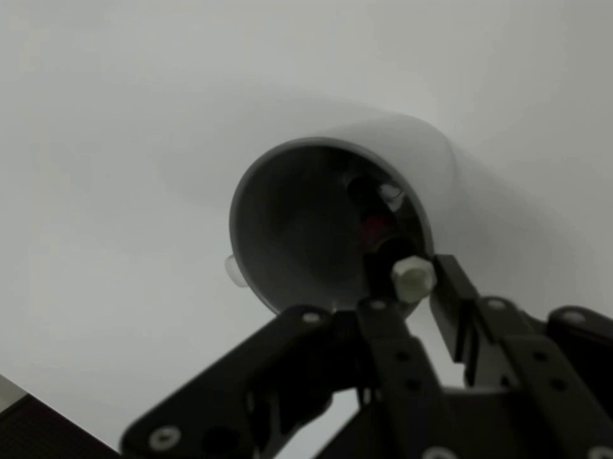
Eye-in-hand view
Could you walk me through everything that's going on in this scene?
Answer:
A pale cup with a dark interior is on a light, plain surface, seen from above by a camera on a gripper. Dark mechanical fingers with visible screws reach in from the bottom, near a slim dark object with a pale, faceted end that sits at the cup's rim. The lighting is dim, and a dark area shows in the bottom left corner.
Seen from the camera, which is farther off, the spot at x=115, y=440 or the spot at x=534, y=302?
Answer:
spot at x=115, y=440
Which one is more distant from the lens: the spot at x=124, y=185 or the point at x=414, y=280?
Answer:
spot at x=124, y=185
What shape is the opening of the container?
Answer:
Round
Distance of the spot at x=396, y=307 from the lens in m? Leave out the unit.
Answer:
0.128
The spot at x=415, y=87 and the spot at x=268, y=266: distance in m? Leave out the unit.
Answer:
0.143
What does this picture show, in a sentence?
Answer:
It shows a dark gripper reaching toward a pale cup with a slender dark item in it, on a light surface.
